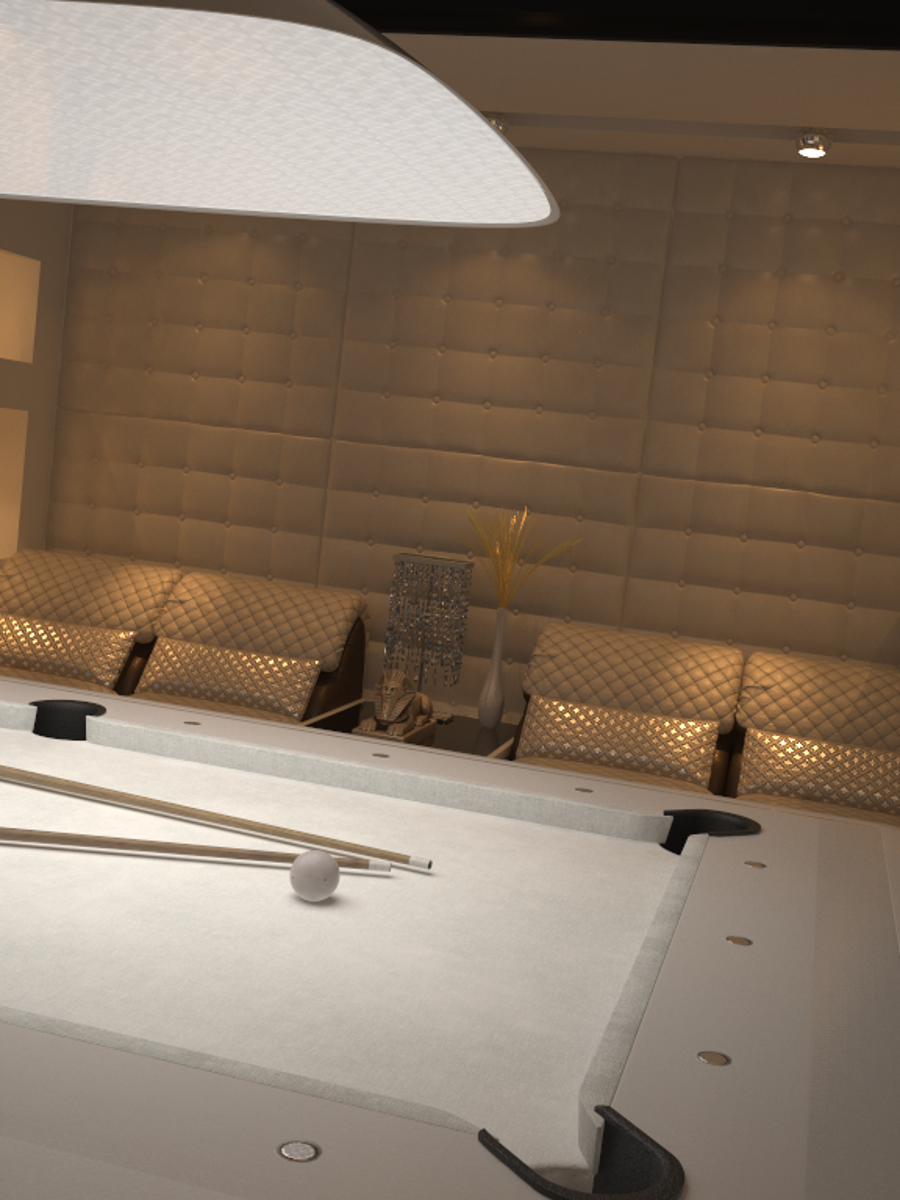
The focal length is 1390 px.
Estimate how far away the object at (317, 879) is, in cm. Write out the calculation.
Opposite edges: (314, 849), (314, 903)
True size ≈ 6.1 cm
Size in pixels = 903 - 849 = 54 px
Distance from the camera = focal length × true size / size in pixels = 1390 × 6.1 / 54 = 157.0 cm
